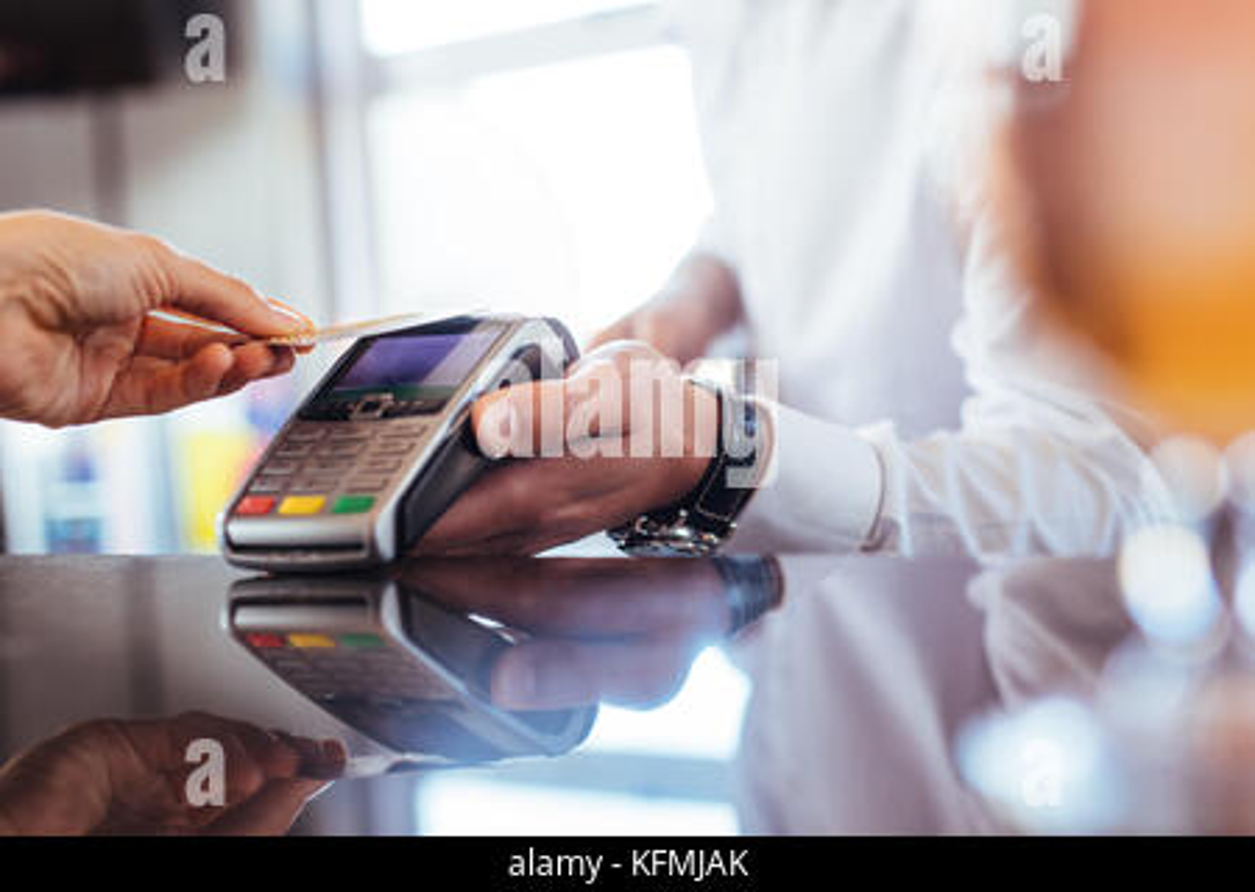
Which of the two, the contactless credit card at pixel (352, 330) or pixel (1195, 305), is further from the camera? pixel (1195, 305)
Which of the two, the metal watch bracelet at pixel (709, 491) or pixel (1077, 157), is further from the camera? pixel (1077, 157)
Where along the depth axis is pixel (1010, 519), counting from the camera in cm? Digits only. 90.2
